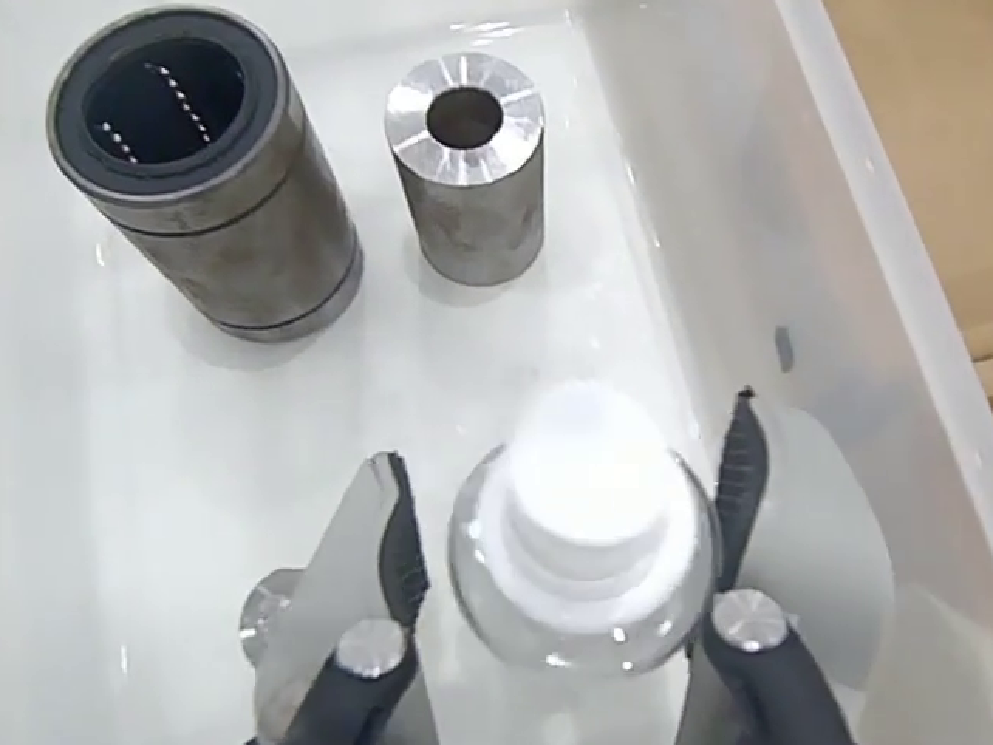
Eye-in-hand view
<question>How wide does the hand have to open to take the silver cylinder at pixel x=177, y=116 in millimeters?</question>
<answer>I'd put it at 49 millimeters.</answer>
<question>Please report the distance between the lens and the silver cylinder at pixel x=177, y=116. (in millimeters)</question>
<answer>177 millimeters.</answer>
